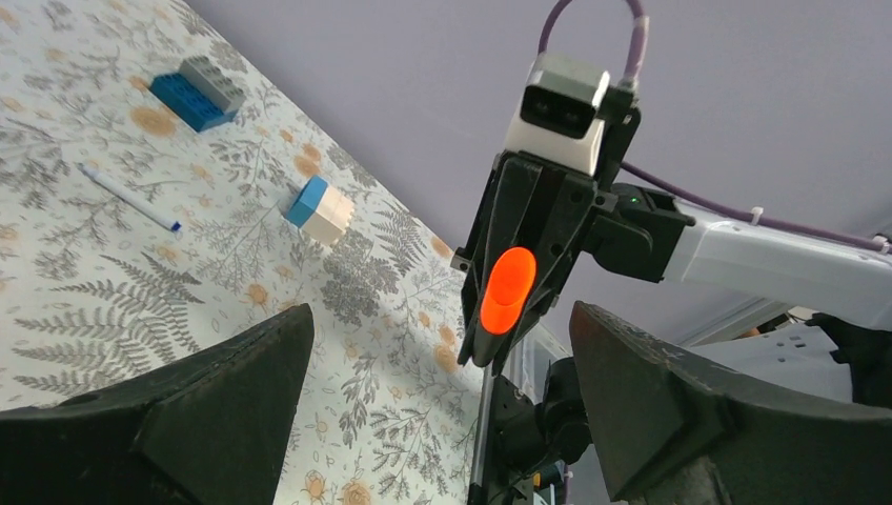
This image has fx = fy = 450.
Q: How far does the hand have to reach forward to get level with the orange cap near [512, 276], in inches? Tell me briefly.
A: 1.0 inches forward.
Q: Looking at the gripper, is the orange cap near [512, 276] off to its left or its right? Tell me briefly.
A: Right, no doubt.
